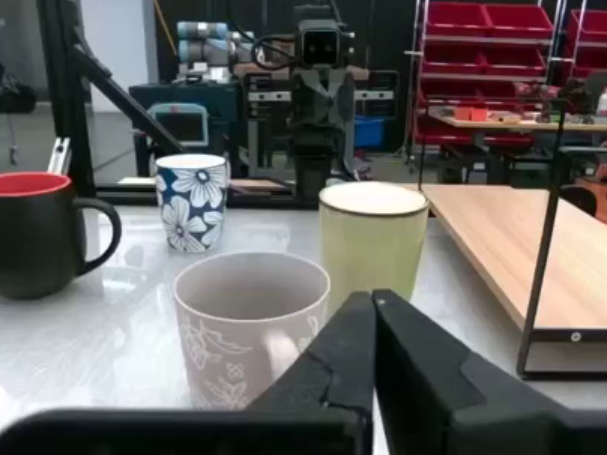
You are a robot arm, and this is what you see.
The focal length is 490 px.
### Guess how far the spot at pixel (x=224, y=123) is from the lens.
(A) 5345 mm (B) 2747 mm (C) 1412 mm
B

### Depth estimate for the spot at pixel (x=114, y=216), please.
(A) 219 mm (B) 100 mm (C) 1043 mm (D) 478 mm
D

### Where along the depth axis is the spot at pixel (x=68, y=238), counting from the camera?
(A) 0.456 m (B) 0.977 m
A

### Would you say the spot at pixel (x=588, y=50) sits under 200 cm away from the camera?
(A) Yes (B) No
B

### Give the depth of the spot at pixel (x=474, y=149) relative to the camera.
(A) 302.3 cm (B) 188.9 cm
A

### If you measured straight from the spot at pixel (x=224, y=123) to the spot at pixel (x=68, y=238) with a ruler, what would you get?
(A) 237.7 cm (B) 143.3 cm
A

